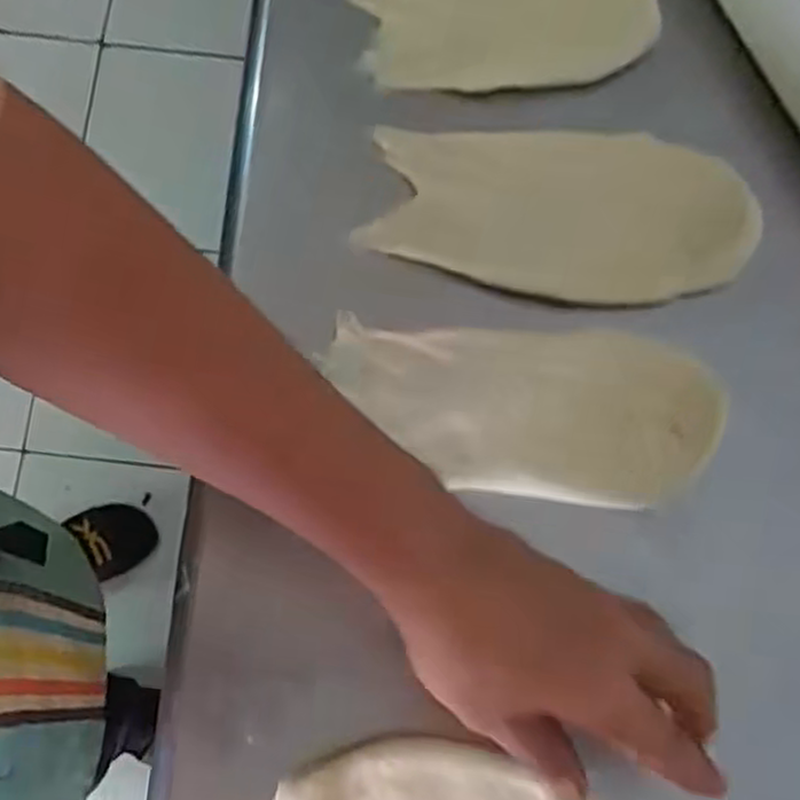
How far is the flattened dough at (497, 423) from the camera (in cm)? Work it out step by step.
Opposite edges: (322, 374), (725, 397)
True size ≈ 20.0 cm
Apparent size = sqrt((725 - 322)^2 + (397 - 374)^2) = 404 px
Focal length ≈ 800 px
Distance = focal length * true size / apparent size = 800 * 20.0 / 404 = 39.6 cm
